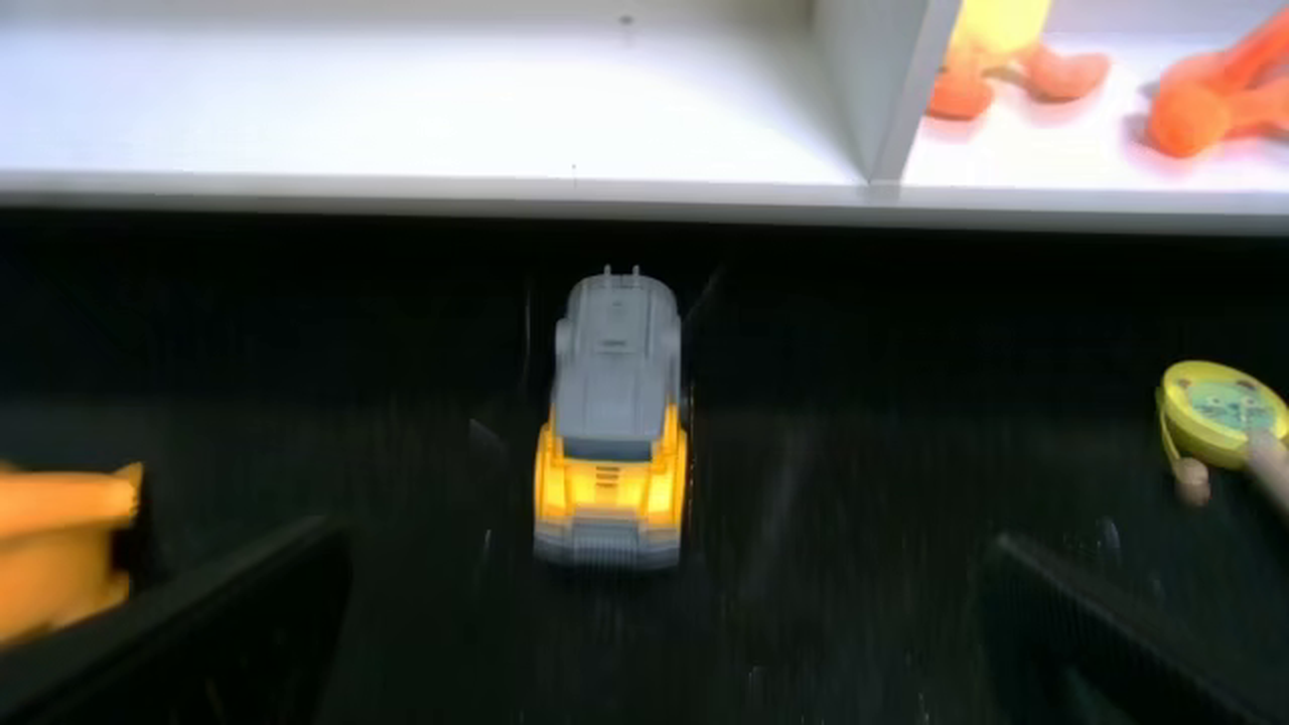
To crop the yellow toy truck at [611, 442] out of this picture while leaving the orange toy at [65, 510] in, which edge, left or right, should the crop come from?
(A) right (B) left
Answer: (A)
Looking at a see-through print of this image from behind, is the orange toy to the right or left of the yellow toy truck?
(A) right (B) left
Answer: (A)
